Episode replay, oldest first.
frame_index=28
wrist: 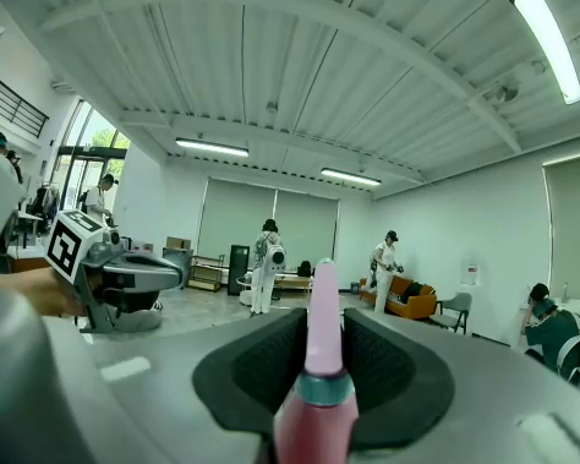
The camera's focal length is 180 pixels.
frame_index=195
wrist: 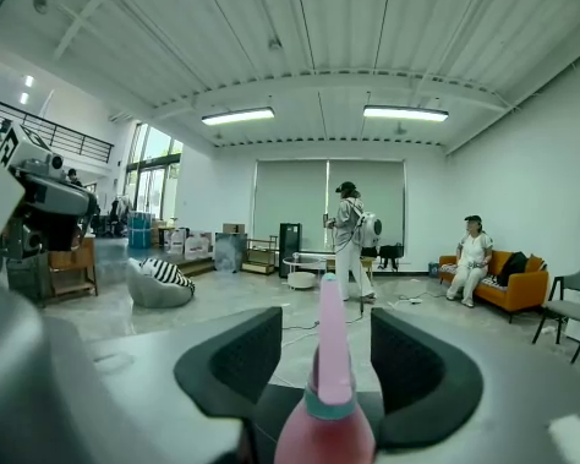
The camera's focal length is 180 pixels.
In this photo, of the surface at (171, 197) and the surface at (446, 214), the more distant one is the surface at (171, 197).
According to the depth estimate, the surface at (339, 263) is two hundred forty-two centimetres from the camera.
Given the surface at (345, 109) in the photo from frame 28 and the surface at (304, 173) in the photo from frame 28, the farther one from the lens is the surface at (304, 173) in the photo from frame 28.
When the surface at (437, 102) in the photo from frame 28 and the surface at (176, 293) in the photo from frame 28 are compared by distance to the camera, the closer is the surface at (437, 102) in the photo from frame 28.
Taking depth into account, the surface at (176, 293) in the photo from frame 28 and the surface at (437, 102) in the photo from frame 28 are five hundred thirty-nine centimetres apart.
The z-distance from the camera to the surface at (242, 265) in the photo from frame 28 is four hundred nineteen centimetres.
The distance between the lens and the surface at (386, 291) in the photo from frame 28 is three hundred thirty-four centimetres.
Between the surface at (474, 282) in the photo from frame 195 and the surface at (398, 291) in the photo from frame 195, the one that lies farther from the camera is the surface at (398, 291) in the photo from frame 195.
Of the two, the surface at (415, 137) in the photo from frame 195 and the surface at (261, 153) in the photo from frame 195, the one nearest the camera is the surface at (415, 137) in the photo from frame 195.
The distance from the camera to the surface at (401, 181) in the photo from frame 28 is three hundred ninety centimetres.
